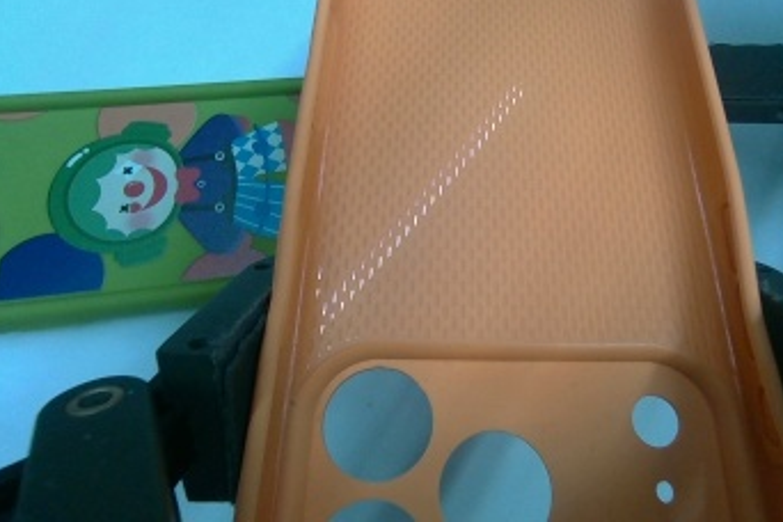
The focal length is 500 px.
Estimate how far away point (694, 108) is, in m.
0.088
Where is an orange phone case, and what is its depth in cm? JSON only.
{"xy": [513, 179], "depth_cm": 8.3}
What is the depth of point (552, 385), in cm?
7.1
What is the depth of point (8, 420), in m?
0.138
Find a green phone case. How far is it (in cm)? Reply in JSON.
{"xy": [113, 223], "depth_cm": 15.0}
